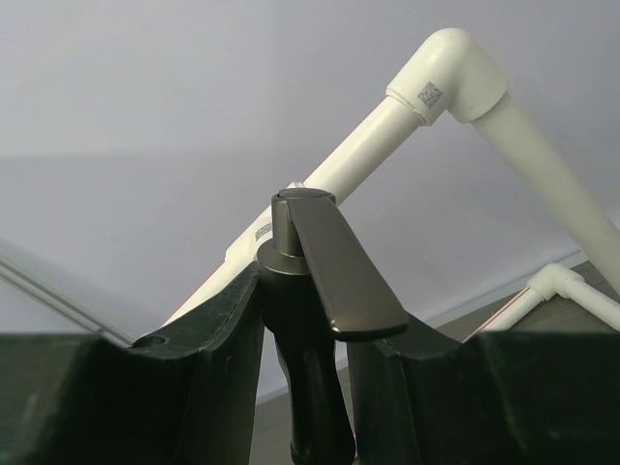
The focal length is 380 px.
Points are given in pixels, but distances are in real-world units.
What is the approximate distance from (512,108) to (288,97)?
0.960 feet

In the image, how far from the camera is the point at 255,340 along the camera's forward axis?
0.120 meters

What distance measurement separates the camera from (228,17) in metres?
0.437

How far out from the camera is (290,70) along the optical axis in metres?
0.461

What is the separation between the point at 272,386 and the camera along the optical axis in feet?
2.875

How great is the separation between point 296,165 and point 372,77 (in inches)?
6.09

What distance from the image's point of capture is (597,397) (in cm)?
3.0

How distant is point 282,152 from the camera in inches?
20.78

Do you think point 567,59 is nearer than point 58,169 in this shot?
Yes

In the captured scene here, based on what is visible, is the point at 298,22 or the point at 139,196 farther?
the point at 139,196

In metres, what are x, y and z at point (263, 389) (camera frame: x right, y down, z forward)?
(-0.112, 0.373, 0.893)

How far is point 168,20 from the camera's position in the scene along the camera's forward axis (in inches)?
17.74

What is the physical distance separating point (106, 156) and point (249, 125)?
248 millimetres

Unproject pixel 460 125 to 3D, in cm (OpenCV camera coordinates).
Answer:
(18.3, -13.1, 46.3)

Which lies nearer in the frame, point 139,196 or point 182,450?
point 182,450

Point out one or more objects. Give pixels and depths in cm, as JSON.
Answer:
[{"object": "dark faucet", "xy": [308, 392], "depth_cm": 11.0}, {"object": "lever", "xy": [338, 281], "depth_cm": 8.4}, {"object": "white pipe", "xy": [358, 145], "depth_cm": 24.2}]

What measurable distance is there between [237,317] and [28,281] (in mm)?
901

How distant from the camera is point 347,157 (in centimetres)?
24.3
